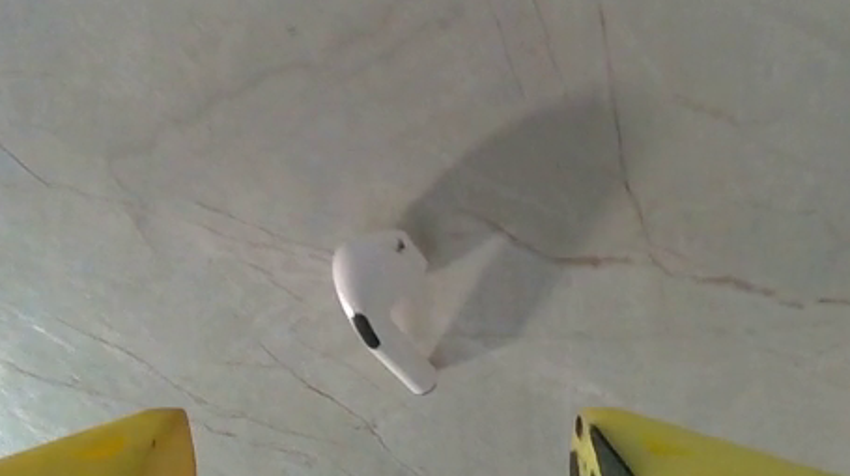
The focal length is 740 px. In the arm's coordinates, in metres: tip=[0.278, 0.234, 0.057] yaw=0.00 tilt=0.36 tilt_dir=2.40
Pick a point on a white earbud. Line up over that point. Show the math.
White earbud: at (380, 269)
Going straight down, the gripper lands at: (445, 306)
Gap right in the image ≈ -0.011 m
Gap up in the image ≈ 0.010 m
Image right, in the arm's axes = (cos(yaw), sin(yaw)) = (cos(0.00), sin(0.00)) = (1.000, 0.000)
Image up, in the arm's axes = (-sin(yaw), cos(yaw)) = (0.000, 1.000)
Move = gap right · image right + gap up · image up = -0.011 · (1.000, 0.000) + 0.010 · (0.000, 1.000) = (-0.011, 0.010) m
Goal = tip + move = (0.278, 0.234) + (-0.011, 0.010) = (0.267, 0.244) m
Distance to move = √((-0.011)² + 0.010²) = 0.015 m
Lined up before the move (within 0.02 m)? 0.015 < 0.02, so yes
